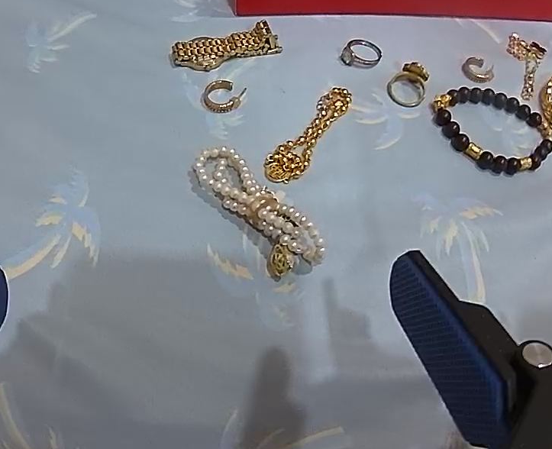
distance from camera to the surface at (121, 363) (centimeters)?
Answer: 16.4 centimeters
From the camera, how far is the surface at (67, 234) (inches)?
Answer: 7.2 inches
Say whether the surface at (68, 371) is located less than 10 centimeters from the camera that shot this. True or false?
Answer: false
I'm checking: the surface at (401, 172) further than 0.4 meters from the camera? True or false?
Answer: false
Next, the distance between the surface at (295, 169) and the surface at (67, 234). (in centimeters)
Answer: 10.2 centimeters
